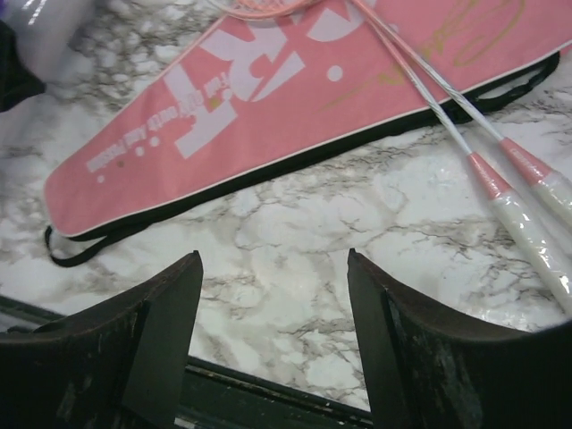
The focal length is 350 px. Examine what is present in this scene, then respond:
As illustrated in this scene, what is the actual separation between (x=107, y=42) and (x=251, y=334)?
0.416 m

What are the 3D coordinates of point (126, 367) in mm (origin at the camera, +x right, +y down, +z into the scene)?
(-38, 35, 81)

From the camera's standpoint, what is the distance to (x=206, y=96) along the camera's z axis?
1.299 ft

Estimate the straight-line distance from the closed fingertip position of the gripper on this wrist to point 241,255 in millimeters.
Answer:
263

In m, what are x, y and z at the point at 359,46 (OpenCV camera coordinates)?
(0.071, -0.169, 0.345)

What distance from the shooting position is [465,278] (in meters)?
0.334

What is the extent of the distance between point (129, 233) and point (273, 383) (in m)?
0.260

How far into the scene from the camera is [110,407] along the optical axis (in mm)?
74

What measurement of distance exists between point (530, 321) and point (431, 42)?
274mm

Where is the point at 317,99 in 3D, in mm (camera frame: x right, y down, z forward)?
(30, -120, 360)

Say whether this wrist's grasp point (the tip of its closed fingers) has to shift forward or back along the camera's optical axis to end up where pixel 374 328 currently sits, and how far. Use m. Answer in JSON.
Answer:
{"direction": "back", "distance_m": 0.046}

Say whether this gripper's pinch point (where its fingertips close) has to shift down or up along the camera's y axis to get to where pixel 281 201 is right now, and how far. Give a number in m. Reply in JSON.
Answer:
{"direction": "up", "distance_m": 0.036}

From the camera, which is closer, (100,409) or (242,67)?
(100,409)

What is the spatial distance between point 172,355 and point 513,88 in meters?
0.350

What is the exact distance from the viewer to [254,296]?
404mm

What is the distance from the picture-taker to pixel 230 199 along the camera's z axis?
1.340 ft

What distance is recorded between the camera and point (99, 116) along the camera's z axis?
0.463m

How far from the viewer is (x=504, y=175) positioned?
0.319m

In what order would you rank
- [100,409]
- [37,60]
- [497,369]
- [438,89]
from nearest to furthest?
[497,369]
[100,409]
[438,89]
[37,60]

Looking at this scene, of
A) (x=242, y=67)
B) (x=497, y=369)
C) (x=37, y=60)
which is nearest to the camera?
(x=497, y=369)

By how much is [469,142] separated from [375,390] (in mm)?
292

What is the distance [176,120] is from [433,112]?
28.0 cm

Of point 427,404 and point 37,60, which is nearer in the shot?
point 427,404

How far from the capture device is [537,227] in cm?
29.6

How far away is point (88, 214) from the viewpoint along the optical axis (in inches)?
17.83

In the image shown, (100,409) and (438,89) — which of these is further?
(438,89)

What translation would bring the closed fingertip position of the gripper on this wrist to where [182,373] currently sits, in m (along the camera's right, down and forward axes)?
(-0.030, 0.034, -0.029)
